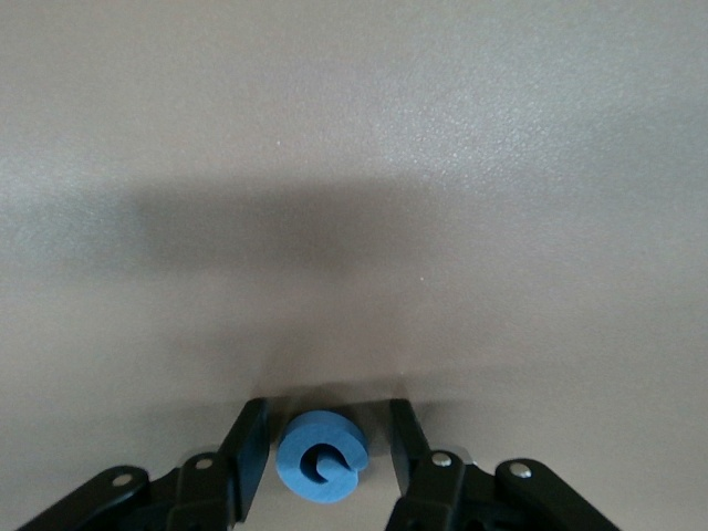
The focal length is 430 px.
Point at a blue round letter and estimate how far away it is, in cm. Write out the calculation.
Position in the image: (323, 456)
Opposite edges: (301, 495), (342, 416)
Size in the image = sqrt((342 - 301)**2 + (495 - 416)**2) = 89 px
Real size ~ 3.3 cm
Distance from the camera = focal length * real size / size in the image = 430 * 3.3 / 89 = 15.9 cm
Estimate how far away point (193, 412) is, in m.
0.154
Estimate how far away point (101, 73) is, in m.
0.132
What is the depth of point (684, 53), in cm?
12.7
